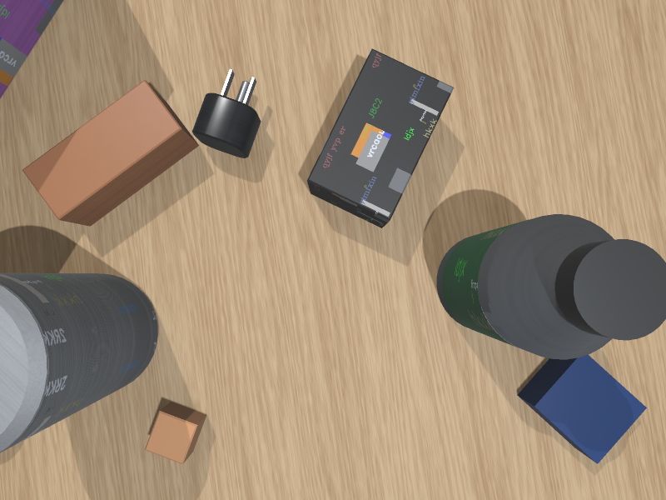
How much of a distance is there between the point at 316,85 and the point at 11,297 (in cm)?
19.5

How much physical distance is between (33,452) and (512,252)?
0.913 feet

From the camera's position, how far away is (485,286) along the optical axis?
202mm

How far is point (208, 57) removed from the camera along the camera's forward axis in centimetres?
30.5

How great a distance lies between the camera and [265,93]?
30.4 cm

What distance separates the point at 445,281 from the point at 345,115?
0.099m

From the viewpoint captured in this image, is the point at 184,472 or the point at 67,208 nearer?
the point at 67,208

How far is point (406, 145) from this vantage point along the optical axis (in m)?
0.258

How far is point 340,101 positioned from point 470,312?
14.5 cm

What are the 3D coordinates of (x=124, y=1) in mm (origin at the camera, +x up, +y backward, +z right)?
(145, -306, -122)

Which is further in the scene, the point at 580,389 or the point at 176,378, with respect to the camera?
the point at 176,378

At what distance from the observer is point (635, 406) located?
0.270 metres

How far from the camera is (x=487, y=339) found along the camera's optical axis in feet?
0.974

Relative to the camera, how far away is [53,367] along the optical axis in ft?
0.602

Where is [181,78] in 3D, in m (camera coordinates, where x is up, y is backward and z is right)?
(0.099, -0.304, -0.088)

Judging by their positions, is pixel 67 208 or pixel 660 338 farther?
pixel 660 338

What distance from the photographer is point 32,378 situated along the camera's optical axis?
176 millimetres
